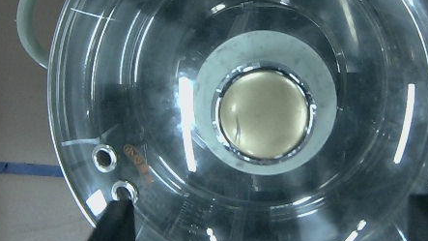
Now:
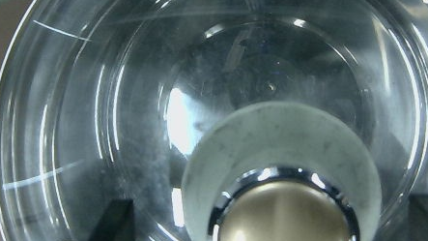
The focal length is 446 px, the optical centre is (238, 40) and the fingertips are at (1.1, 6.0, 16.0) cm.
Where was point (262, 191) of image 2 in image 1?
[249, 79]
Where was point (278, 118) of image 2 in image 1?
[262, 41]
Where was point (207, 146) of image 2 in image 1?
[211, 62]
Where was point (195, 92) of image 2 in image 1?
[202, 57]
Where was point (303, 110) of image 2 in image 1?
[281, 35]
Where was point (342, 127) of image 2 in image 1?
[308, 48]
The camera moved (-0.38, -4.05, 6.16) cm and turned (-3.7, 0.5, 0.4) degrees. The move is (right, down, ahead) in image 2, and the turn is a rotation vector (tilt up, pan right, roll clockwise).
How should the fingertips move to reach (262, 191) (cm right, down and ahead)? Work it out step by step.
Same point in image 1: (249, 79)
Lens distortion: small
Corrected for the turn = (249, 79) rotated by (3.7, -0.5, -0.4) degrees = (245, 50)
Disparity in y = 50 - 191 = -141 px
Pixels from centre = 50 - 40 = 10 px
Depth = (focal length × move down - pixels from centre × move ahead) / disparity = (446 × (-4.05) - 10 × 6.16) / (-141) = (-1806.3 - 61.6) / (-141) = -1867.9 / (-141) = 13.2 cm
Right of the camera = (x - centre x) × depth / focal length = (262 - 238) × 13.2 / 446 = 0.7 cm
Down from the camera = (y - centre y) × depth / focal length = (191 - 40) × 13.2 / 446 = 4.5 cm
From the fingertips = (right, down, depth) - fingertips = (0.7, 4.5, 13.2) - (1.1, 6.0, 16.0) = (-0.4, -1.5, -2.8) cm
Between the fingers? maybe
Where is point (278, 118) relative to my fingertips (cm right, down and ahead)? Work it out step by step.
Same point in image 1: (262, 41)
Lens distortion: small
Corrected for the turn = (262, 41) rotated by (3.7, -0.5, -0.4) degrees = (258, 12)
Disparity in y = 12 - 118 = -106 px
Pixels from centre = 12 - 40 = -28 px
Depth = (focal length × move down - pixels from centre × move ahead) / disparity = (446 × (-4.05) - (-28) × 6.16) / (-106) = (-1806.3 - (-172.48)) / (-106) = -1633.82 / (-106) = 15.4 cm
Right of the camera = (x - centre x) × depth / focal length = (278 - 238) × 15.4 / 446 = 1.4 cm
Down from the camera = (y - centre y) × depth / focal length = (118 - 40) × 15.4 / 446 = 2.7 cm
From the fingertips = (right, down, depth) - fingertips = (1.4, 2.7, 15.4) - (1.1, 6.0, 16.0) = (0.3, -3.3, -0.6) cm
Between the fingers? no
